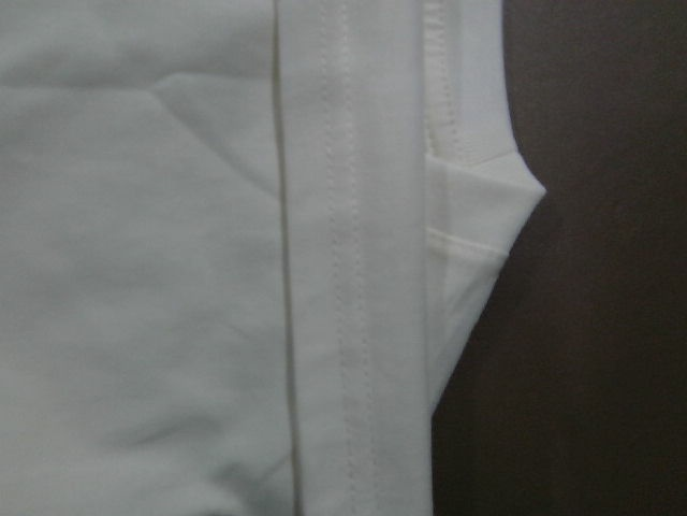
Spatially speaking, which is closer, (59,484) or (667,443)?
(59,484)

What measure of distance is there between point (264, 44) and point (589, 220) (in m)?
0.112

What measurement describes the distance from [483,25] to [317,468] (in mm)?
140

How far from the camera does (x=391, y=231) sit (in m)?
0.146

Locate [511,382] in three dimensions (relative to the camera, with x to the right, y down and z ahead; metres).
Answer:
(0.050, 0.038, 0.149)

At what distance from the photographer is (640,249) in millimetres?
155

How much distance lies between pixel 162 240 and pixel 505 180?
102 mm

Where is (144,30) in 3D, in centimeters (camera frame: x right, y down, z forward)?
(-5.6, -6.3, 13.9)

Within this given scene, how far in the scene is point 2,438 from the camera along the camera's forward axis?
129 millimetres

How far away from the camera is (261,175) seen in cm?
14.2

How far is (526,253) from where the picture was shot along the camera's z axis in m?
0.151

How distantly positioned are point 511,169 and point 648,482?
10.5cm

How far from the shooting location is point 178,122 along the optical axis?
14.0cm

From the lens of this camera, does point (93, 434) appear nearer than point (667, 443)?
Yes

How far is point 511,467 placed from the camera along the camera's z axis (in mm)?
148

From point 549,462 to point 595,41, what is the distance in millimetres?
131

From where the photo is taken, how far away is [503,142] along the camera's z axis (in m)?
0.151

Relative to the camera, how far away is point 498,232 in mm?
150

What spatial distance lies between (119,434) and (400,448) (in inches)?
3.03

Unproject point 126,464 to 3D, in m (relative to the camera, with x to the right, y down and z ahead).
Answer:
(-0.059, 0.056, 0.133)
